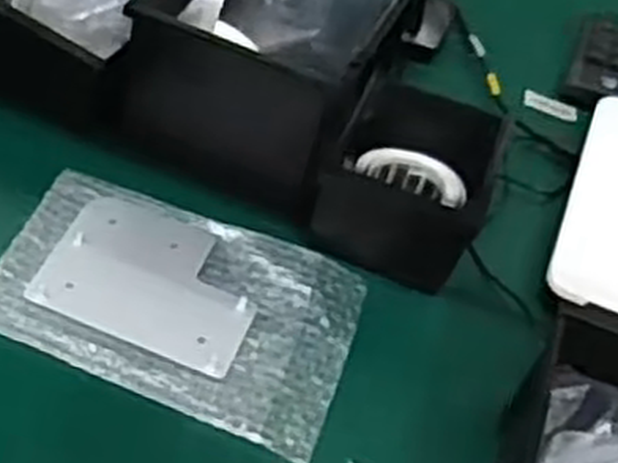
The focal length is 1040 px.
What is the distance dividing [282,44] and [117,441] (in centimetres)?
32.2

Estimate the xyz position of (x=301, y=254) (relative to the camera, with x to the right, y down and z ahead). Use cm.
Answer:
(-0.7, 1.5, 69.8)

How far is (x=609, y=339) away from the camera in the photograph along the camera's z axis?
2.146 ft

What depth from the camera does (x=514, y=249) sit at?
74.8 cm

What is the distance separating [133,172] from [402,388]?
0.262 metres

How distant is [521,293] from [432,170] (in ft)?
0.323

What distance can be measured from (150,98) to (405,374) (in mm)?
277

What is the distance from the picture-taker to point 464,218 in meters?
0.706

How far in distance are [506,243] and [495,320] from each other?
2.96 inches

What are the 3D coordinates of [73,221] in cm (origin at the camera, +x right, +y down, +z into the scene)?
(-15.6, -0.7, 67.6)

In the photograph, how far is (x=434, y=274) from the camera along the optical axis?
0.712 metres

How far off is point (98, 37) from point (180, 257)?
17.5 cm

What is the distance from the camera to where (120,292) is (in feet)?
2.115

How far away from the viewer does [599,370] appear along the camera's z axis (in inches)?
25.79

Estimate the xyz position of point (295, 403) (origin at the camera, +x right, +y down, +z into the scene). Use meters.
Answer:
(-0.009, 0.101, 0.613)

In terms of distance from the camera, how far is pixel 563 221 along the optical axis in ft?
2.522

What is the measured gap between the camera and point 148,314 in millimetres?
637

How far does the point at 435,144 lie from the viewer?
74.0 cm
